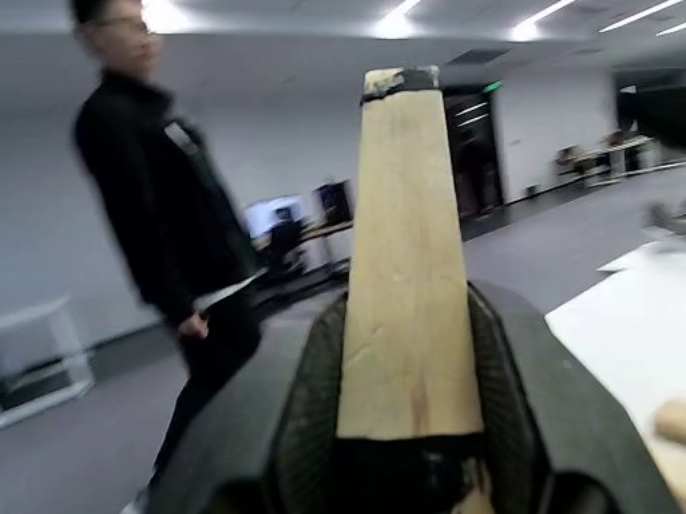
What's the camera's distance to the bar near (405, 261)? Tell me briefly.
Looks like 9.5 centimeters.

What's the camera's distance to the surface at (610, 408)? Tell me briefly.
Looks like 5.4 centimeters.

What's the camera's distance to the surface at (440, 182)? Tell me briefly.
Looks like 10.8 centimeters.

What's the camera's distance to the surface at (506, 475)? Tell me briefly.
Looks like 6.1 centimeters.

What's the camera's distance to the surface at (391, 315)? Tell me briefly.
Looks like 8.7 centimeters.

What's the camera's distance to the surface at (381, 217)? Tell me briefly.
Looks like 10.4 centimeters.

